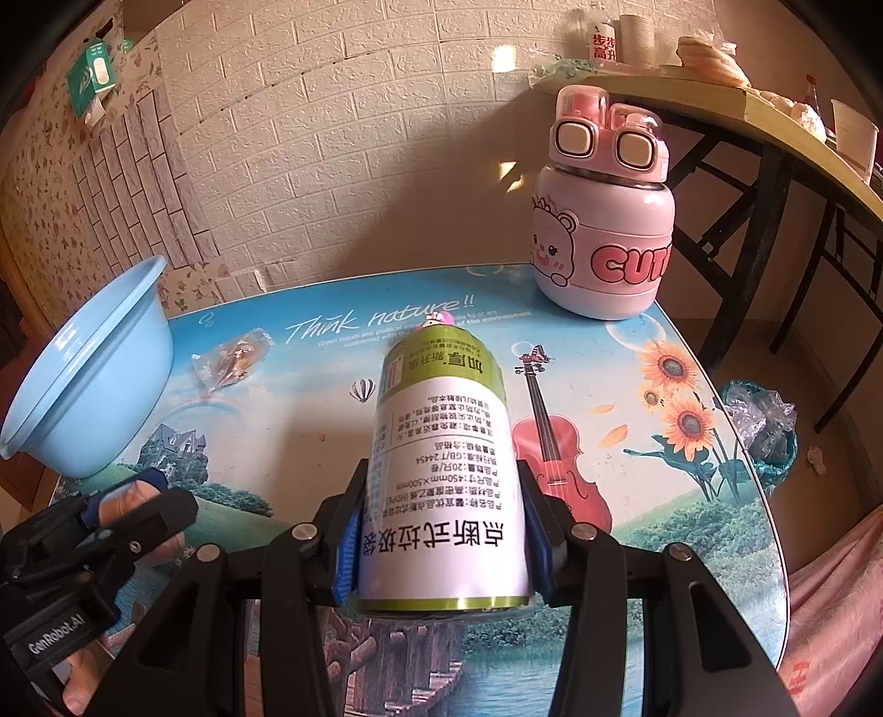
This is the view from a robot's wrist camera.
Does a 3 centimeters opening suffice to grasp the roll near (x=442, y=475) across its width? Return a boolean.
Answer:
False
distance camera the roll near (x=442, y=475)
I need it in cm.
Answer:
8.3 centimeters
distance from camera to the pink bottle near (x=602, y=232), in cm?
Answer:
17.2 centimeters
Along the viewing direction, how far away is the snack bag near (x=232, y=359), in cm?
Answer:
21.8 centimeters
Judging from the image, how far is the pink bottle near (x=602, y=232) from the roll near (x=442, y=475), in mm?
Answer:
173 millimeters
